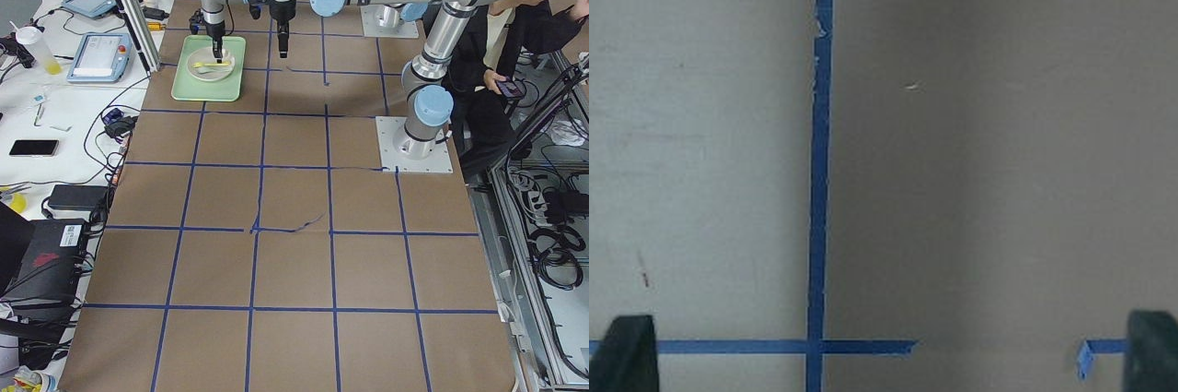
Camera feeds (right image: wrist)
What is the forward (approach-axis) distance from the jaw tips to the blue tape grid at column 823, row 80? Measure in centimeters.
Approximately 28.7 cm

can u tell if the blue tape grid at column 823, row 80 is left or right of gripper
Left

